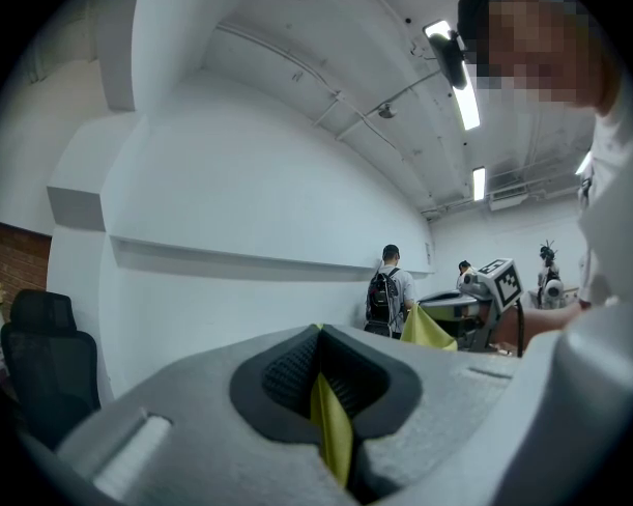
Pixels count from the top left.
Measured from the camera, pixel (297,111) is 1.4 metres away.
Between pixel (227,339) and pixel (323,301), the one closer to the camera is pixel (227,339).
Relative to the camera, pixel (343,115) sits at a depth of 1.5 metres.
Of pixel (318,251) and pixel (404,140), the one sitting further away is pixel (404,140).
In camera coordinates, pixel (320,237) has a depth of 1.3 metres.
